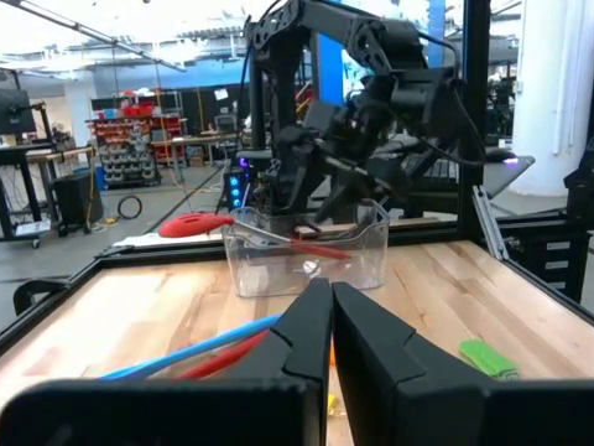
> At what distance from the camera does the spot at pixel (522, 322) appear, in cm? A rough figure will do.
Around 48 cm
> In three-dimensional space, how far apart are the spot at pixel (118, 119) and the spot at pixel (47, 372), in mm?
Around 4798 mm
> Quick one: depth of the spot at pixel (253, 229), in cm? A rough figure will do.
Around 53 cm
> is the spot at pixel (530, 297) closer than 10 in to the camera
No
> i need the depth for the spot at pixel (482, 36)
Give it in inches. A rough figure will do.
Around 26 in
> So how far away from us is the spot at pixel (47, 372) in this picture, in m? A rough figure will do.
Around 0.44 m
